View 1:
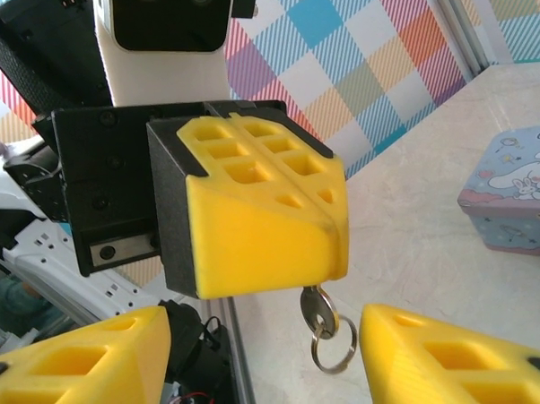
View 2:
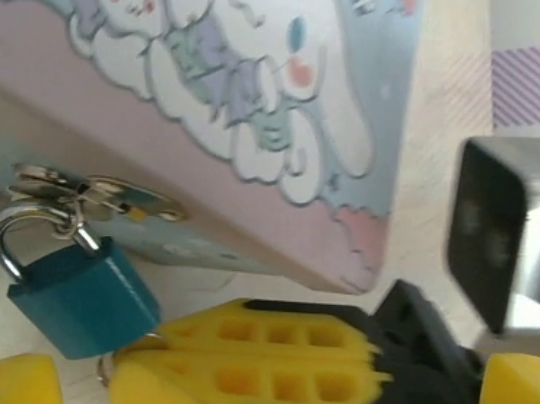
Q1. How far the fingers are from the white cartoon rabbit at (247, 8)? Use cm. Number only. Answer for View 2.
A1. 7.0

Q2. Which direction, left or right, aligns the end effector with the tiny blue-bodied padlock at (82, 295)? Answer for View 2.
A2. left

